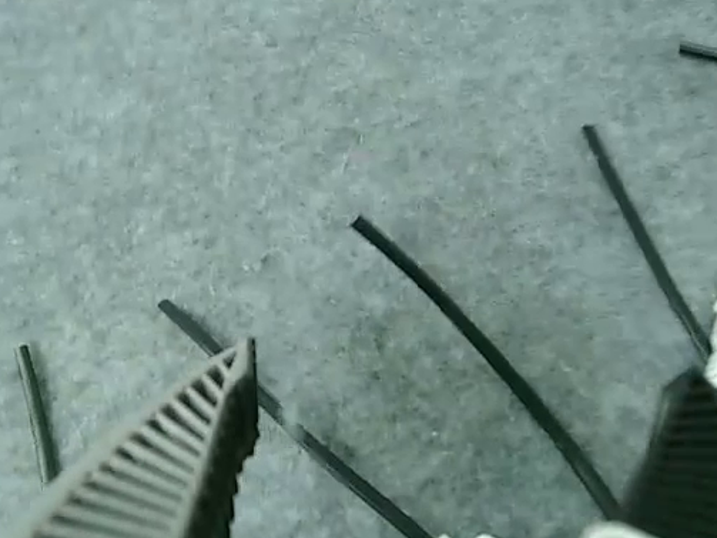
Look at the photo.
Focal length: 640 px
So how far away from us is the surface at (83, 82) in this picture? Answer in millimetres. 272 millimeters or so.
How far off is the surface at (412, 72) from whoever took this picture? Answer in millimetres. 254 millimeters, roughly.
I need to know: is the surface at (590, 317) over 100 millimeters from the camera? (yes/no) Yes
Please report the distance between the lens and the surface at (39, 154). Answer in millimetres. That's 261 millimeters.
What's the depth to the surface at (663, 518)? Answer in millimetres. I'd estimate 84 millimeters.
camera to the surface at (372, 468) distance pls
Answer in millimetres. 201 millimeters from the camera.
